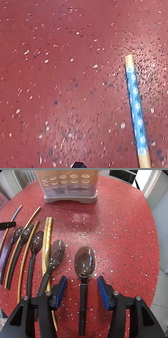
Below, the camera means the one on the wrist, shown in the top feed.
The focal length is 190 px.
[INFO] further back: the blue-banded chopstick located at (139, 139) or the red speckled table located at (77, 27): red speckled table
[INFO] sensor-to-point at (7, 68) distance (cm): 23.3
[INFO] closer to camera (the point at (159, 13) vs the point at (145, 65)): point at (145, 65)
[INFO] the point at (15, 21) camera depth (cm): 29.5
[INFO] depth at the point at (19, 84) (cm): 21.1
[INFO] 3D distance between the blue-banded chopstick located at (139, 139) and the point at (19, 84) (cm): 14.4
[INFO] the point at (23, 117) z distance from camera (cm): 18.5
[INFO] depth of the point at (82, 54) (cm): 21.0
